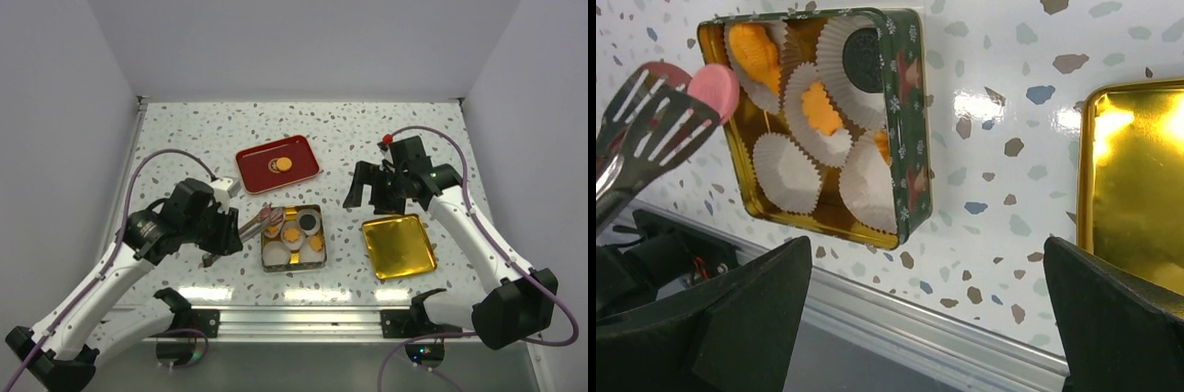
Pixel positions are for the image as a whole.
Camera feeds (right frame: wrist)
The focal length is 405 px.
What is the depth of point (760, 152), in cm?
36.4
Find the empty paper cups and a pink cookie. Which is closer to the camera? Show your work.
Empty paper cups: at (785, 172), depth: about 37.4 cm
Pink cookie: at (714, 89), depth: about 28.8 cm
Compare the depths: 28.8 < 37.4
Answer: pink cookie
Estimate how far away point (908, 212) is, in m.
0.30
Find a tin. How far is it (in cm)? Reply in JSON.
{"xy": [907, 120], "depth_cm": 28.1}
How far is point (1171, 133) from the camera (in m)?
0.24
